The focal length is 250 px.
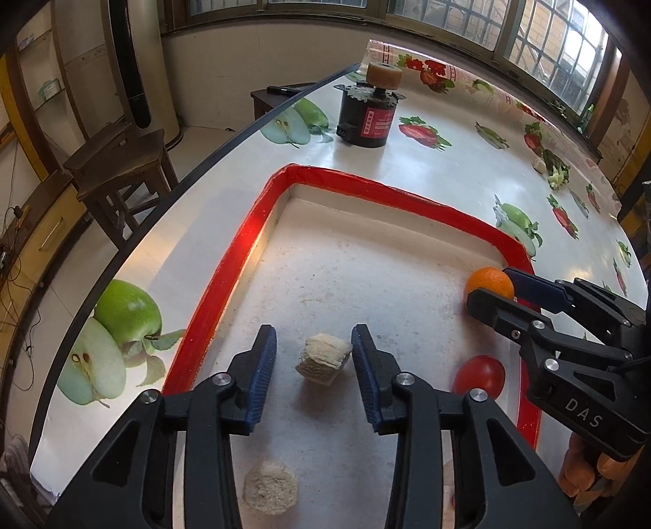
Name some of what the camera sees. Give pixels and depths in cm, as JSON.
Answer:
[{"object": "fruit-printed worktop", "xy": [446, 191], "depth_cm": 21.7}, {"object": "small black motor", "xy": [367, 118], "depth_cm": 21.2}, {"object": "red-rimmed tray", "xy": [243, 252], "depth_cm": 13.8}, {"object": "pale cut fruit chunk", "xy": [324, 358], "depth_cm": 10.8}, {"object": "red tomato", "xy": [480, 376], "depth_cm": 10.0}]

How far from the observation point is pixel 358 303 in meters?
0.147

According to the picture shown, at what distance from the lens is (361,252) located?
166mm

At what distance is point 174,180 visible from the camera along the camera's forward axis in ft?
3.019

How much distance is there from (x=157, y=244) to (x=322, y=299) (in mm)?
111

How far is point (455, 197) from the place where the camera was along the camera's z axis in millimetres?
214

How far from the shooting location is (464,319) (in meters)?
0.146

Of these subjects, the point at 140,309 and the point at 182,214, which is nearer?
the point at 140,309

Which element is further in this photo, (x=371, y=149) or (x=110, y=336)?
(x=371, y=149)

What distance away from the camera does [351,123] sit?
224 millimetres

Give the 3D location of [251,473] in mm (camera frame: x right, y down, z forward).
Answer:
(-26, 86, 76)

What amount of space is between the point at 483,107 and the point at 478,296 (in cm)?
49.2

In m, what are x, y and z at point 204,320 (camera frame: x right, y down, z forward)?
(-0.052, 0.026, 0.112)

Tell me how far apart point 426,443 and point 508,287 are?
5.13 inches

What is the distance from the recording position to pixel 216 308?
0.392ft

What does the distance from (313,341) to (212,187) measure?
0.426 ft

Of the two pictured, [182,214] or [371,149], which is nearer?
[182,214]

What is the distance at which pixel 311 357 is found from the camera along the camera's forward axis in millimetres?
107
